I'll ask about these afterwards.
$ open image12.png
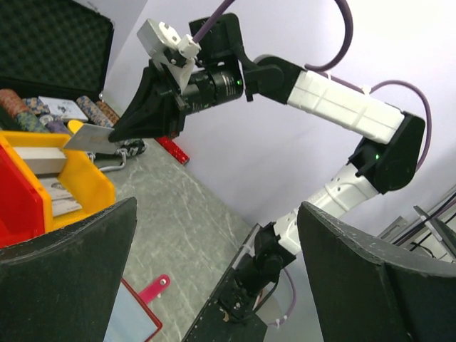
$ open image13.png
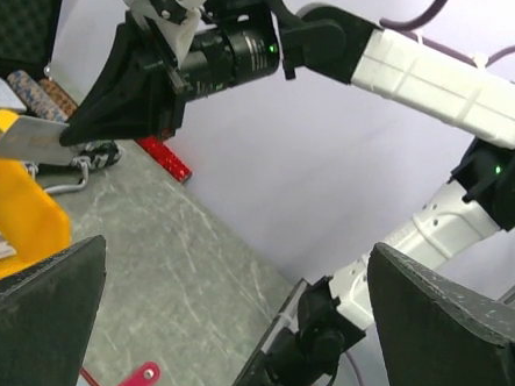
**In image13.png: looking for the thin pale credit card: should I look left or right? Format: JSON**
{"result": "left"}

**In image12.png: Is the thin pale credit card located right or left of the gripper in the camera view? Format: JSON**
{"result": "left"}

